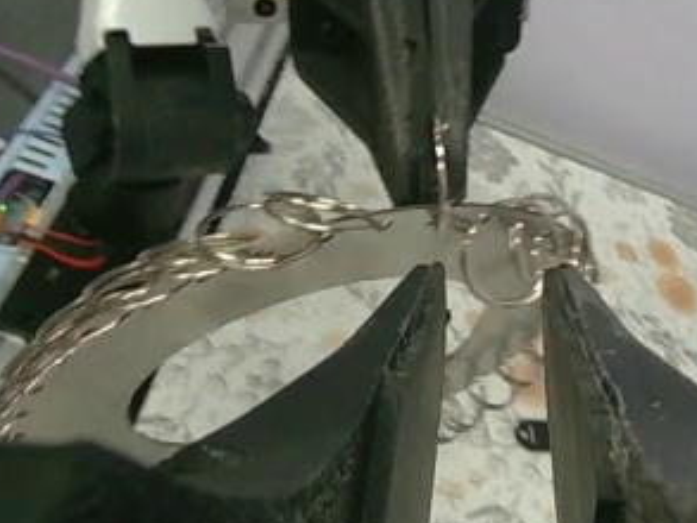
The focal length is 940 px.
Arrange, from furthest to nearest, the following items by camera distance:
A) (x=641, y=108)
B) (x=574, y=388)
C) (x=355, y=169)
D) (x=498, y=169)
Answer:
(x=641, y=108), (x=498, y=169), (x=355, y=169), (x=574, y=388)

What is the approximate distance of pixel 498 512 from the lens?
56.7 centimetres

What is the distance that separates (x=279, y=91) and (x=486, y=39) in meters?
0.516

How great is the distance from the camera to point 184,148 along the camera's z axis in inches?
19.85

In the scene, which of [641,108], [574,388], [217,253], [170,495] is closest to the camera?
[170,495]

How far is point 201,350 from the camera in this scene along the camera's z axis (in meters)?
0.575

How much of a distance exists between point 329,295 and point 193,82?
0.604 ft

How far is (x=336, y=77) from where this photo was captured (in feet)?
0.721

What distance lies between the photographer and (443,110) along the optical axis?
17.8cm

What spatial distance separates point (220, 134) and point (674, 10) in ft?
1.438

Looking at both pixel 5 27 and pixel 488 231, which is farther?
pixel 5 27

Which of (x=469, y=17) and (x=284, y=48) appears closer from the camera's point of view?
(x=469, y=17)

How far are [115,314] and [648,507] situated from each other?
137 millimetres

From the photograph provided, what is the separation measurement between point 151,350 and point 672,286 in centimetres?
63.9

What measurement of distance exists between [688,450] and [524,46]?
770mm

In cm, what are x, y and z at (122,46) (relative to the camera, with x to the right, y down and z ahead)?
(-11.3, -11.0, 48.5)

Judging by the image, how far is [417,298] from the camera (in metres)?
0.127

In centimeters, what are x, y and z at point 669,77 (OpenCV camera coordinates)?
(28.6, -16.4, 79.3)

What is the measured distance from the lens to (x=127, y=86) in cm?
48.7

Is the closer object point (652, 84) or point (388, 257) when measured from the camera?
point (388, 257)

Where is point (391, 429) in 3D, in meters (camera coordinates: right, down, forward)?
(0.004, 0.015, 0.089)

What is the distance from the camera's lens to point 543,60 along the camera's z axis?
811 millimetres

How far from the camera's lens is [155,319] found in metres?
0.168
